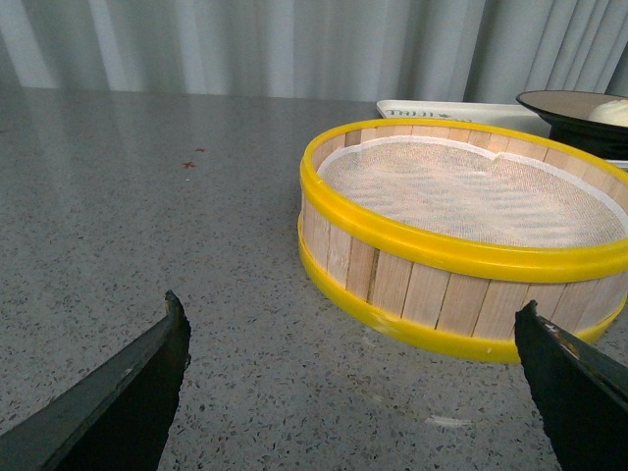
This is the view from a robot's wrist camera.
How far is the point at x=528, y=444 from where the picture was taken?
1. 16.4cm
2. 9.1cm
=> 1. 16.4cm
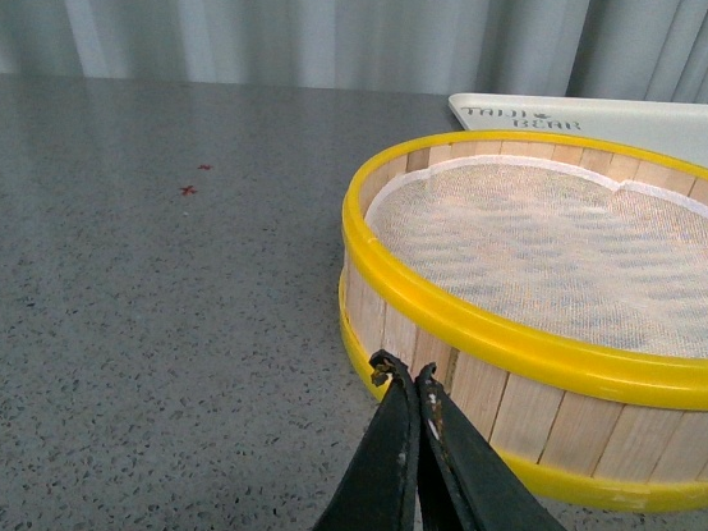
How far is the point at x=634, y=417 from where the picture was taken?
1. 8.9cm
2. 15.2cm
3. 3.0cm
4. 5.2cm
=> 2. 15.2cm
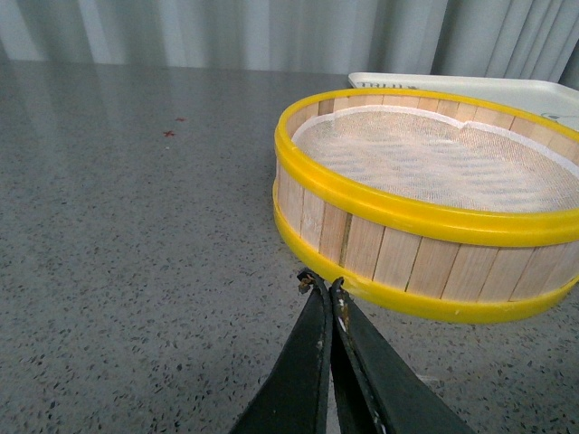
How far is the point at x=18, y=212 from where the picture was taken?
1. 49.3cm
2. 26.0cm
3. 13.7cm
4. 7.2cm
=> 2. 26.0cm
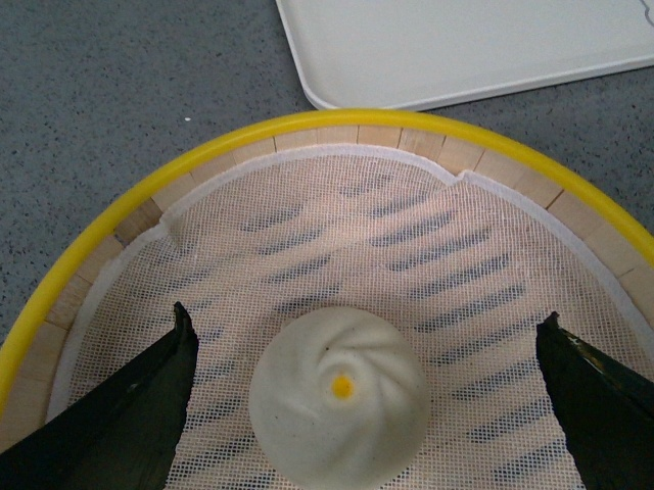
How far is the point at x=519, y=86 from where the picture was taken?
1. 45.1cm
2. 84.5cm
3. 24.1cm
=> 3. 24.1cm
